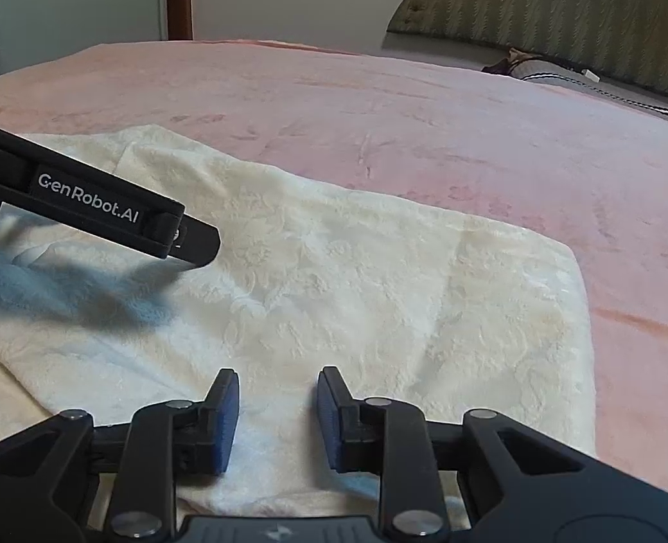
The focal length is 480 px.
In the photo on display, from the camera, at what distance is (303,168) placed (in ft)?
1.117

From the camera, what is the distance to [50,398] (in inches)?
5.05

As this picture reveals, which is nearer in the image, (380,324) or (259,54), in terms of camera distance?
(380,324)

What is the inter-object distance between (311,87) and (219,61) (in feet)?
0.610

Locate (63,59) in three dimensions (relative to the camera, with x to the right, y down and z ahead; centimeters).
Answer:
(-44.4, -36.1, 65.8)

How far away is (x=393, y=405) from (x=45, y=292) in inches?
5.88

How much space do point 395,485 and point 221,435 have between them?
43mm

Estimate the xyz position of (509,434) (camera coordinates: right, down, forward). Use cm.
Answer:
(3.5, 3.1, 8.6)

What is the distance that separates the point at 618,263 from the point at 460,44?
1258 millimetres

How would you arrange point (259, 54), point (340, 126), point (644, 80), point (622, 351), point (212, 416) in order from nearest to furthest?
1. point (212, 416)
2. point (622, 351)
3. point (340, 126)
4. point (259, 54)
5. point (644, 80)

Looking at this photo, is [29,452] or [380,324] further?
[380,324]

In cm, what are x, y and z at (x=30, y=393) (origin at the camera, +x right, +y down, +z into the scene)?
(-9.8, 4.0, 13.1)

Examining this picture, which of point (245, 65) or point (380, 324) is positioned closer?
point (380, 324)

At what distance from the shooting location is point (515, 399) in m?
0.148

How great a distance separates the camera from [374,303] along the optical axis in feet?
0.632

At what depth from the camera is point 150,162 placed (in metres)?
0.268

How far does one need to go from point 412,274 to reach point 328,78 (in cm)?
43.1

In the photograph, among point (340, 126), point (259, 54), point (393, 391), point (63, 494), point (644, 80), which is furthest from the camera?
point (644, 80)

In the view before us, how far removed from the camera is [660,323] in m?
0.218

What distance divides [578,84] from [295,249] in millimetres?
1038

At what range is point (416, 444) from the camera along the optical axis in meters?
0.082

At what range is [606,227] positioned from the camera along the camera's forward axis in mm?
302

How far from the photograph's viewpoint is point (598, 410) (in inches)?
6.66
